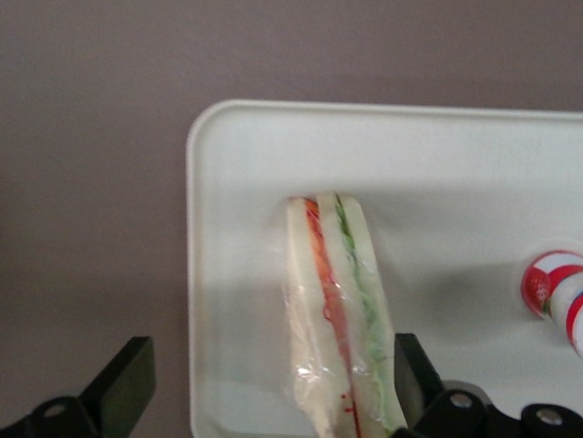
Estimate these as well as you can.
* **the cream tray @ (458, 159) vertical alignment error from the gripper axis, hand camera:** Up 5.5 centimeters.
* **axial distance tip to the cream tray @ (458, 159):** 11.7 centimeters.
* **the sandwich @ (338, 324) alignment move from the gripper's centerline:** Right 3.1 centimeters / down 2.5 centimeters.
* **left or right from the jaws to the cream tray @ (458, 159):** Right.
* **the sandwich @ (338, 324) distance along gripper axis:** 4.6 centimeters.
